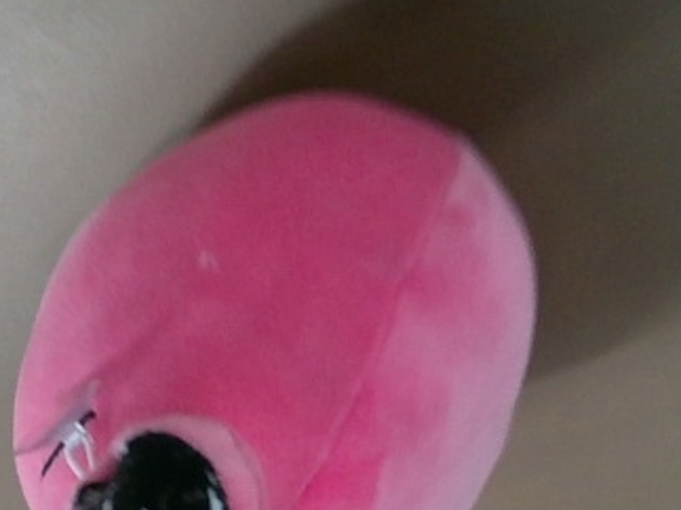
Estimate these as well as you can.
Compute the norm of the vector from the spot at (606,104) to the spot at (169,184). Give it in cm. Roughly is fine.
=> Straight line: 13 centimeters.
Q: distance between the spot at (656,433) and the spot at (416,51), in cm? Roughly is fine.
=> I get 18 centimeters.
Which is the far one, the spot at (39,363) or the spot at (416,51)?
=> That's the spot at (416,51).
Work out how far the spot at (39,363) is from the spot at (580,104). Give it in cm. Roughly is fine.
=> Estimated: 18 centimeters.
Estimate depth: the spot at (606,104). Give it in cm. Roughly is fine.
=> That's 26 centimeters.
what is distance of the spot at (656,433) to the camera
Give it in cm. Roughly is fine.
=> 33 centimeters or so.
